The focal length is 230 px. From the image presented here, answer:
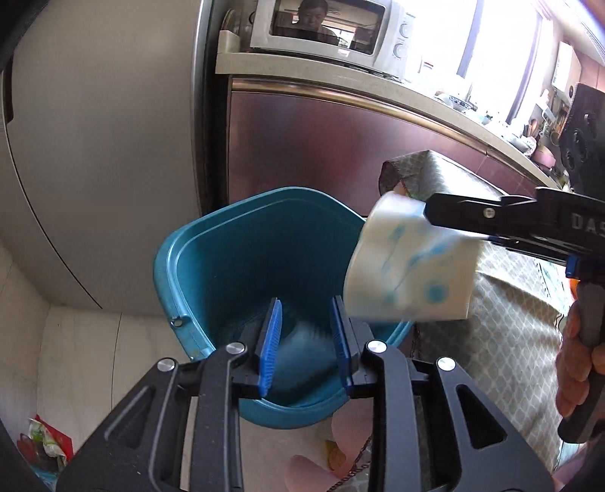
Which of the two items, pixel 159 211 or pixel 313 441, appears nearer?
pixel 159 211

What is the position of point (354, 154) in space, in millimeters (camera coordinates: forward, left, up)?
(445, -102, 184)

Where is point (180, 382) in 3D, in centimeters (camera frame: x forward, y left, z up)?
(6.1, 4.2, -4.7)

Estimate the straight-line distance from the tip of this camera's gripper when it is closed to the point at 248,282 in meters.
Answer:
0.156

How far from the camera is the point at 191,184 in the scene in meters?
0.335

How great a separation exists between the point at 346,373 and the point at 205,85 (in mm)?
408

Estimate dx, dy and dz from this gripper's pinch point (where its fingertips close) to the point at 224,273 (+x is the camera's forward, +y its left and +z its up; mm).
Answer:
(106, 85, 4)

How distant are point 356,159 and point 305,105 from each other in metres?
0.160

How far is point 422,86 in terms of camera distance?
612 millimetres

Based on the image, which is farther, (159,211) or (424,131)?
(424,131)

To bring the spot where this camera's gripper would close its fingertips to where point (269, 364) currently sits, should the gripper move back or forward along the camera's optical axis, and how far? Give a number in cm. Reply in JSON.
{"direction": "back", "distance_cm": 5.5}

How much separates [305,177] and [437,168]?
27.6cm

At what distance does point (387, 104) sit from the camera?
14.46 inches

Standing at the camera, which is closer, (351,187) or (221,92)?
(221,92)

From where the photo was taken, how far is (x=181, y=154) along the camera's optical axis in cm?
29.1

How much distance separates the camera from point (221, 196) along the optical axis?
473mm

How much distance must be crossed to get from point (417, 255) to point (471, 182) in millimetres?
237

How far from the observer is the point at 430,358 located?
129 millimetres

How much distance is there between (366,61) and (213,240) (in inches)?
22.12

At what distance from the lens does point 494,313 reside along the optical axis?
0.381ft

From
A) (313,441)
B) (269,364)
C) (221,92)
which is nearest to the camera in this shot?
(269,364)

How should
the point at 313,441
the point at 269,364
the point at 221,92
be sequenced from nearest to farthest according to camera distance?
the point at 269,364 → the point at 221,92 → the point at 313,441

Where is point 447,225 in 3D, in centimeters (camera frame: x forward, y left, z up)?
(10.9, -7.7, 1.0)

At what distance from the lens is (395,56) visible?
0.440 metres

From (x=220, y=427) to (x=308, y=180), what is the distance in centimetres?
47.5

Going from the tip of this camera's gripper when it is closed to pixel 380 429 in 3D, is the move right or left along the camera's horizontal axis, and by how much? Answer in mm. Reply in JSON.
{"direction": "right", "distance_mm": 19}

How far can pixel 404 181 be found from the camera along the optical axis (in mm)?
311
